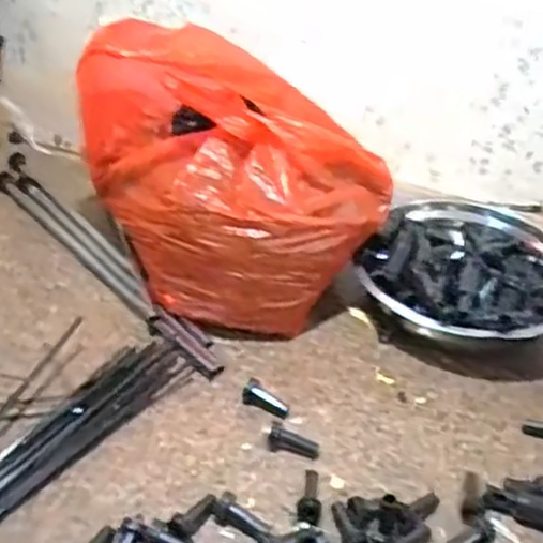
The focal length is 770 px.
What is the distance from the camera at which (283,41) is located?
0.785 m

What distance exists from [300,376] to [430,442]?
11.5cm

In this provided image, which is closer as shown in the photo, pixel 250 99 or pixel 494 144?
pixel 250 99

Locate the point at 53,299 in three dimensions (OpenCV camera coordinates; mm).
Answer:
(-196, 25, 684)

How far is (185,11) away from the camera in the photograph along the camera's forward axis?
0.791 meters

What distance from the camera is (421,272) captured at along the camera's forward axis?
64.2 cm

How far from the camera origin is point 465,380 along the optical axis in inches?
25.32

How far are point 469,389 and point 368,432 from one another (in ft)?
0.339

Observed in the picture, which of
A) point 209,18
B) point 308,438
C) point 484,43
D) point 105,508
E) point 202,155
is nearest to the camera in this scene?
point 105,508

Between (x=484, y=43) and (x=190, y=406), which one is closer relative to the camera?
(x=190, y=406)

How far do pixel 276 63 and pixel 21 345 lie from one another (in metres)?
0.393

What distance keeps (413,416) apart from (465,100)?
1.068ft

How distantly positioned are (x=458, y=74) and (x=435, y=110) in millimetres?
43

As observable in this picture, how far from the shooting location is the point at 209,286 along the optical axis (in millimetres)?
646

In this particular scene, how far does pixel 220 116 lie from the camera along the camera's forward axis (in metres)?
0.642

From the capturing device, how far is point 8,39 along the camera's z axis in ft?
2.886

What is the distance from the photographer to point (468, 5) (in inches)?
27.63

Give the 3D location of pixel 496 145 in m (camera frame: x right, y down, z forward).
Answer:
(0.222, -0.125, 0.755)

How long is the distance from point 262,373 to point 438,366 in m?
0.151

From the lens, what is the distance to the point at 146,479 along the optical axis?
20.99 inches

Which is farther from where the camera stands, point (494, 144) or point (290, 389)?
point (494, 144)

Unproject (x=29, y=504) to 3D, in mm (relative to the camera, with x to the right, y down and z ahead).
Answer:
(-161, 155, 512)

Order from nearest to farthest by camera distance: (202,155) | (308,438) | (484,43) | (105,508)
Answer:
(105,508), (308,438), (202,155), (484,43)
